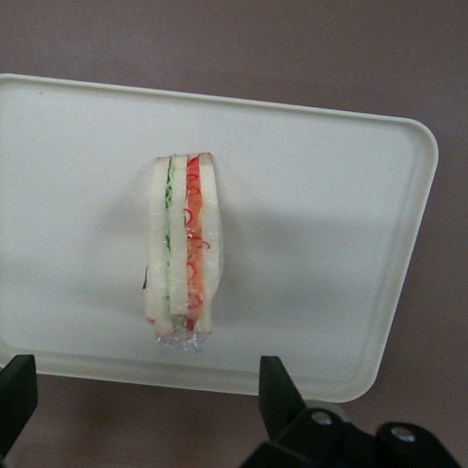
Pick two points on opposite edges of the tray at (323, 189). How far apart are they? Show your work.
True span ~ 27.0 cm
Opposite edges: (175, 386), (207, 96)
Span in pixels = sqrt((207 - 175)**2 + (386 - 96)**2) = 292 px
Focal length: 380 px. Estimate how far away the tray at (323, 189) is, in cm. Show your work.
Distance = focal length * true span / span in pixels = 380 * 27.0 / 292 = 35.1 cm
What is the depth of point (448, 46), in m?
0.289
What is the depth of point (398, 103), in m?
0.301
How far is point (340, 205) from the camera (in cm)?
32.3
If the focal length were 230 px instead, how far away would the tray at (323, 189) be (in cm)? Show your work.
Distance = focal length * true span / span in pixels = 230 * 27.0 / 292 = 21.3 cm
